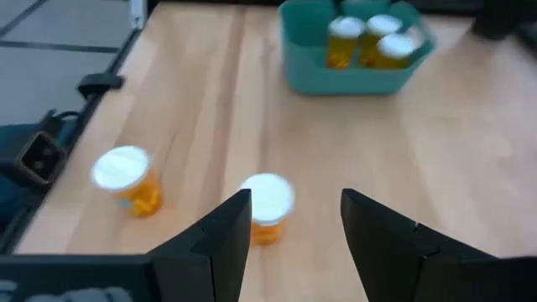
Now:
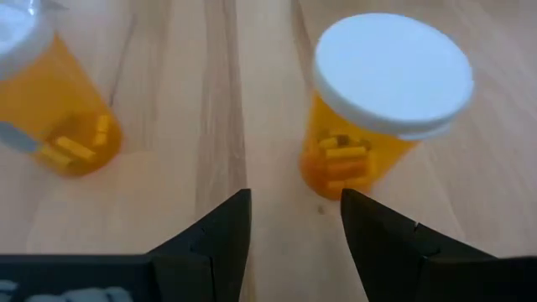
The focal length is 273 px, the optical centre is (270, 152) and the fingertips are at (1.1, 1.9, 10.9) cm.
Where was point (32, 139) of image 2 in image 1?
[128, 202]
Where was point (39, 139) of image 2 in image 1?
[128, 200]
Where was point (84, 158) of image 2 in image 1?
[145, 209]
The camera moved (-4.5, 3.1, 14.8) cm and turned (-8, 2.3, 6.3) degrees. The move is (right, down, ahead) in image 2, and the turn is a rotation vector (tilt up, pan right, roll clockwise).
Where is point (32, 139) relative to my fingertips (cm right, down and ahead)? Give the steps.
Same point in image 1: (128, 202)
Lens distortion: small
Without the rotation = (128, 202) rotated by (8, -2.3, -6.3) degrees = (121, 180)
Disparity in x = 121 - 32 = 89 px
Pixels from centre = 121 - 270 = -149 px
Depth = (focal length * move right - pixels from centre * move ahead) / disparity = (273 * (-4.5) - (-149) * 14.8) / 89 = (-1228.5 - (-2205.2)) / 89 = 976.7 / 89 = 11.0 cm
Right of the camera = (x - centre x) * depth / focal length = (32 - 270) * 11.0 / 273 = -9.6 cm
Down from the camera = (y - centre y) * depth / focal length = (139 - 152) * 11.0 / 273 = -0.5 cm
Offset = (right, down, depth) - fingertips = (-9.6, -0.5, 11.0) - (1.1, 1.9, 10.9) = (-10.7, -2.4, 0.1) cm
Between the fingers? no
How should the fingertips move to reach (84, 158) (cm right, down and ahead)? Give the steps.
Same point in image 1: (145, 209)
Lens distortion: small
Without the rotation = (145, 209) rotated by (8, -2.3, -6.3) degrees = (139, 185)
Disparity in x = 139 - 84 = 55 px
Pixels from centre = 139 - 270 = -131 px
Depth = (focal length * move right - pixels from centre * move ahead) / disparity = (273 * (-4.5) - (-131) * 14.8) / 55 = (-1228.5 - (-1938.8)) / 55 = 710.3 / 55 = 12.9 cm
Right of the camera = (x - centre x) * depth / focal length = (84 - 270) * 12.9 / 273 = -8.8 cm
Down from the camera = (y - centre y) * depth / focal length = (158 - 152) * 12.9 / 273 = 0.3 cm
Offset = (right, down, depth) - fingertips = (-8.8, 0.3, 12.9) - (1.1, 1.9, 10.9) = (-9.9, -1.6, 2.0) cm
Between the fingers? no
